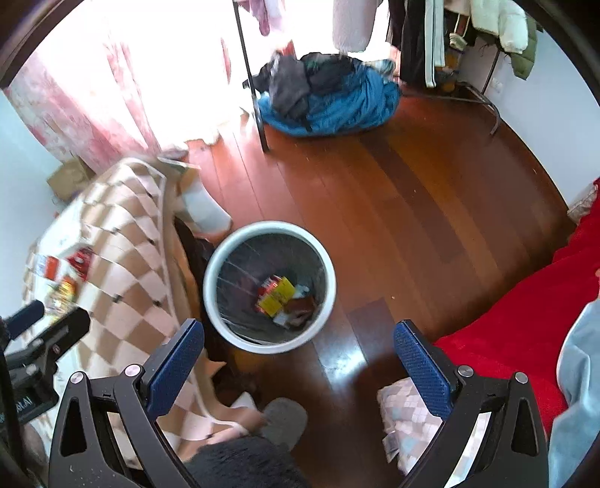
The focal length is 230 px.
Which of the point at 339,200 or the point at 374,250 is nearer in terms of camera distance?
the point at 374,250

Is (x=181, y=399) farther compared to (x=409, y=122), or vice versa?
(x=409, y=122)

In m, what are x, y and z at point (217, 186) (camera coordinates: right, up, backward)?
(-0.324, 0.280, -0.867)

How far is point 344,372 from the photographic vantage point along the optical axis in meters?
0.590

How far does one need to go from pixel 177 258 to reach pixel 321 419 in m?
0.577

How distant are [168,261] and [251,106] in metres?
0.992

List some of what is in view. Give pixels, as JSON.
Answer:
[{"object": "red blanket", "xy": [525, 327]}]

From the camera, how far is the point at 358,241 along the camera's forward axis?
72.4 cm

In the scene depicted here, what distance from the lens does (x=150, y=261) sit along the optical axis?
1.136 ft

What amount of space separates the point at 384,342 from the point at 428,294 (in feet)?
0.674

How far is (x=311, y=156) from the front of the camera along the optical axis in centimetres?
86.9

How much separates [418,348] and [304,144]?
0.962 meters

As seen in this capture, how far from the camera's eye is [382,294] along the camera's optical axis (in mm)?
656

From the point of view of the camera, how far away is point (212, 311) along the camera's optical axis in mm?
408

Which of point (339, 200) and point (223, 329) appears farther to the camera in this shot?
point (339, 200)

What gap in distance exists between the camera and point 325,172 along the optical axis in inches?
32.80

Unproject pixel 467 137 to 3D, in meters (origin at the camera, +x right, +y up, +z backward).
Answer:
(0.901, 0.628, -0.867)

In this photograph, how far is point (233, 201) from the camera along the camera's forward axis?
0.828 metres
